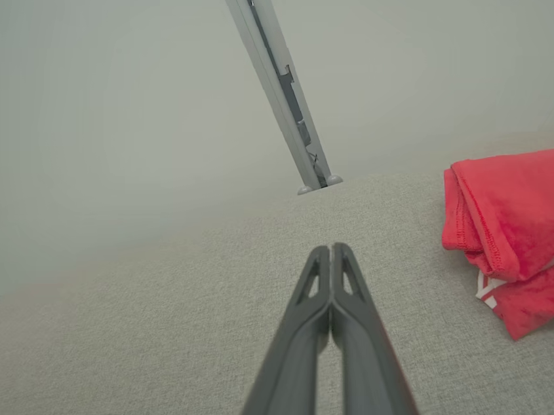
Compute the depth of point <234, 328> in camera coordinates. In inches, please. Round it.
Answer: In this image, the depth of point <234, 328> is roughly 12 in.
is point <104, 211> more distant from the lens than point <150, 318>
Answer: Yes
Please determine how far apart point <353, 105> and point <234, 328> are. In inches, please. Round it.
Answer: distance from point <353, 105> to point <234, 328> is roughly 22 in
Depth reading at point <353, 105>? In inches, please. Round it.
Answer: The camera sees point <353, 105> at a depth of 27 in.
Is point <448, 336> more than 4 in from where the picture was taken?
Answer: Yes
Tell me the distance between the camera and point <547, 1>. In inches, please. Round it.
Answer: Point <547, 1> appears at a camera distance of 21 in.
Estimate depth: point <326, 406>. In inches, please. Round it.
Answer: From the look of it, point <326, 406> is 8 in from the camera.
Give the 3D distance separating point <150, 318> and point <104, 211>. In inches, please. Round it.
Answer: The estimated distance from point <104, 211> to point <150, 318> is 24 in.
